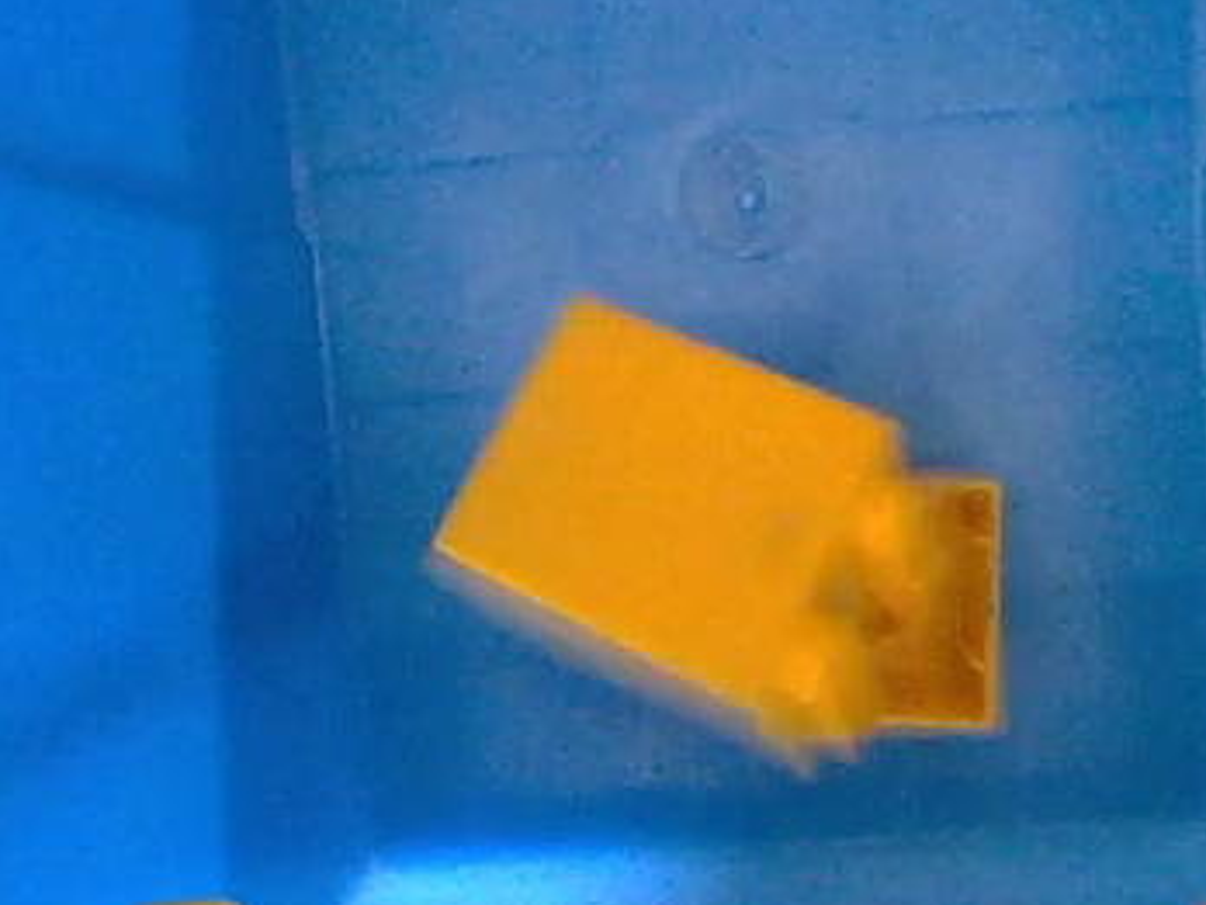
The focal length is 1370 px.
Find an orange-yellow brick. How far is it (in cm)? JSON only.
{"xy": [694, 563], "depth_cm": 15.6}
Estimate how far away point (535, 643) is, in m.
0.199
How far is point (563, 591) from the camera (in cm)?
15.8
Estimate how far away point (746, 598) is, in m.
0.154
